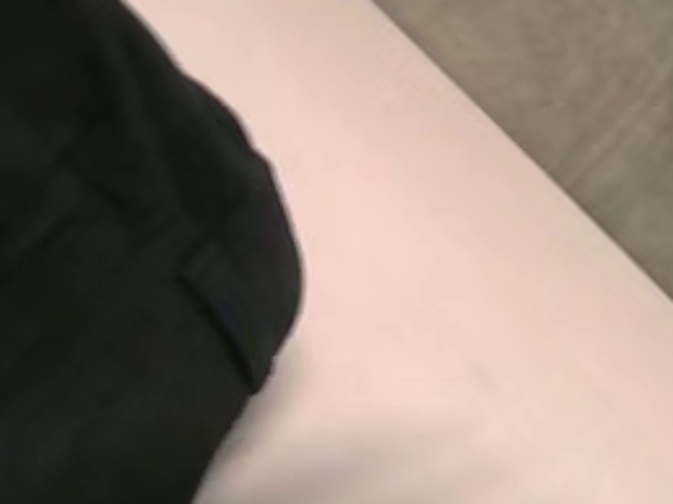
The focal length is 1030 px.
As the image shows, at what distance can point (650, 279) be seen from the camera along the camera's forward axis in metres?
0.684

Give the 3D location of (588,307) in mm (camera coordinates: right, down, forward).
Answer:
(146, 32, 589)

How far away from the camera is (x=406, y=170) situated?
59.6 centimetres

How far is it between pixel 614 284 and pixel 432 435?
26.6cm

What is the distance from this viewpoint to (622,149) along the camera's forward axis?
69.0 cm

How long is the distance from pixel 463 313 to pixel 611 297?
157 mm

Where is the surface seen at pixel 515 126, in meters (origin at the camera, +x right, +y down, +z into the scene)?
(0.131, -0.092, 0.740)

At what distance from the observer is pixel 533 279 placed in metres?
0.579

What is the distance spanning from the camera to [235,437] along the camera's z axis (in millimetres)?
357

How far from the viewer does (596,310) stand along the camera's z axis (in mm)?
596

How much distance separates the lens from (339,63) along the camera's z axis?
66.4 cm

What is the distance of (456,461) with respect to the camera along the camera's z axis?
412mm

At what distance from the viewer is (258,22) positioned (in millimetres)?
642

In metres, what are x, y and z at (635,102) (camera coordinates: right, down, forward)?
(0.201, -0.101, 0.680)
